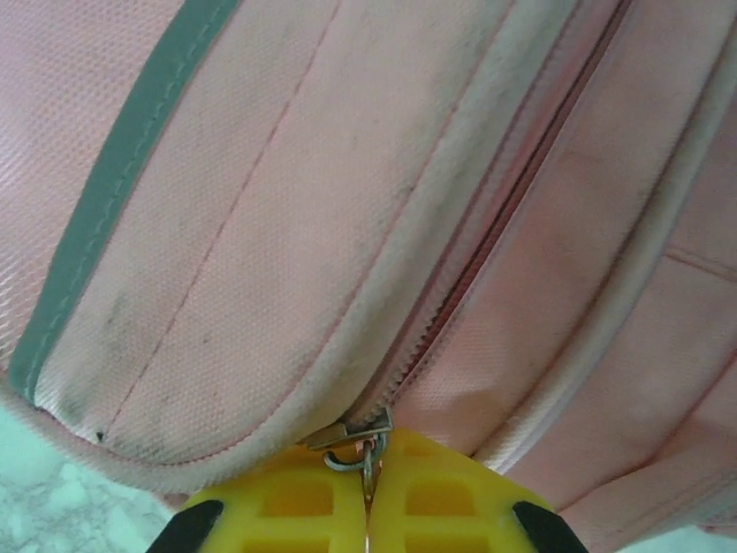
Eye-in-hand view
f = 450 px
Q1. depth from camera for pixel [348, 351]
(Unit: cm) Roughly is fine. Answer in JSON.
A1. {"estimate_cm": 7}

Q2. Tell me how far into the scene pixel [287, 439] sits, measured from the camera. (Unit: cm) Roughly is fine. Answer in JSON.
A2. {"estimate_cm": 7}

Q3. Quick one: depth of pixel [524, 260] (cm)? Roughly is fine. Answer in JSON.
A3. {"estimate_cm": 12}

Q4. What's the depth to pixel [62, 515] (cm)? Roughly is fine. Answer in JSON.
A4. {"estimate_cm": 28}

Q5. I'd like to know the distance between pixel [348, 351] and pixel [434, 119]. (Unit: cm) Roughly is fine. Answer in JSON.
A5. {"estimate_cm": 4}

